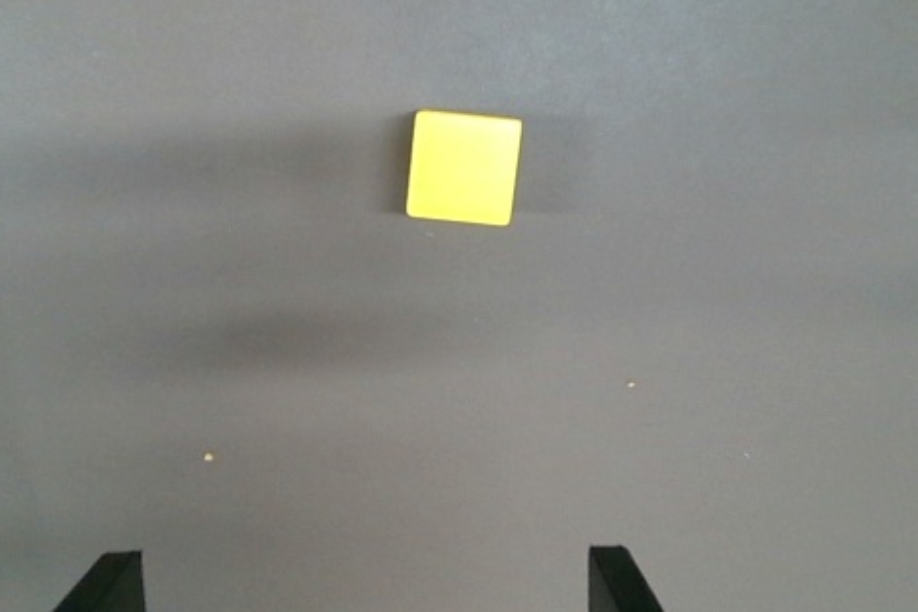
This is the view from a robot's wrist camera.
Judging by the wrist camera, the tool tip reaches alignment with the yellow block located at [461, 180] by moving up.
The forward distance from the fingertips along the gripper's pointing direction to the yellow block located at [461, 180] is 20.1 centimeters.
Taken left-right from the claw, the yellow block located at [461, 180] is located 3.4 centimeters right.
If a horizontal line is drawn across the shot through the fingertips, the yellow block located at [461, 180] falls above it.
